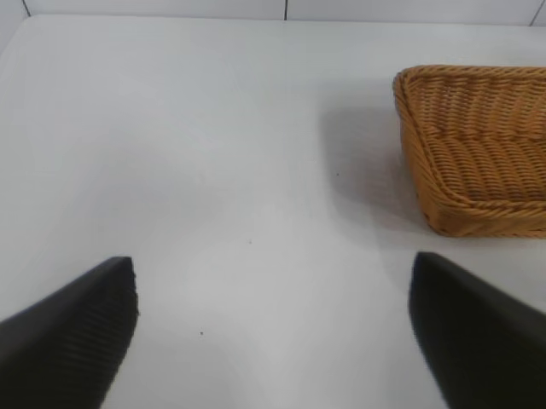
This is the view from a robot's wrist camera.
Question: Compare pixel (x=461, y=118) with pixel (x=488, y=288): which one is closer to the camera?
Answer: Pixel (x=488, y=288)

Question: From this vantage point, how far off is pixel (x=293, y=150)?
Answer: 504 millimetres

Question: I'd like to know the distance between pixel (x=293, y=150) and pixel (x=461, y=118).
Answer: 192 millimetres

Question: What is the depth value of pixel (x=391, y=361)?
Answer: 360 millimetres

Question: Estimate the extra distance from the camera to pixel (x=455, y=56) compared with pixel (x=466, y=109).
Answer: 139 millimetres

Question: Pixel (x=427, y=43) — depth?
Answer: 650 millimetres

